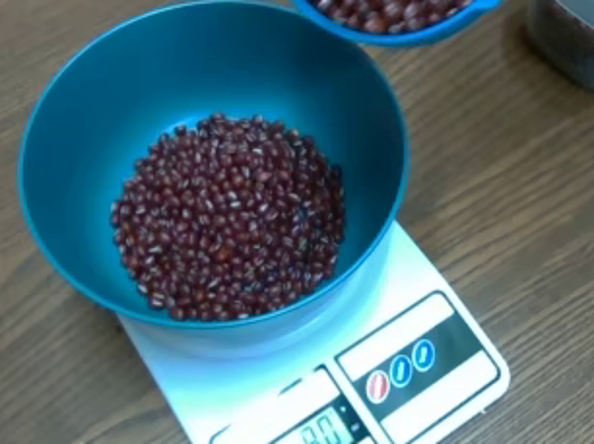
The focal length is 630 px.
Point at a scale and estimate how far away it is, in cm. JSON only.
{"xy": [311, 410], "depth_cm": 30.8}
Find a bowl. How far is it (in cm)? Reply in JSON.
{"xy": [233, 57], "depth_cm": 32.5}
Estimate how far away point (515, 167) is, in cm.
39.0
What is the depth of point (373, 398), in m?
0.312
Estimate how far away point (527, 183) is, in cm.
38.5
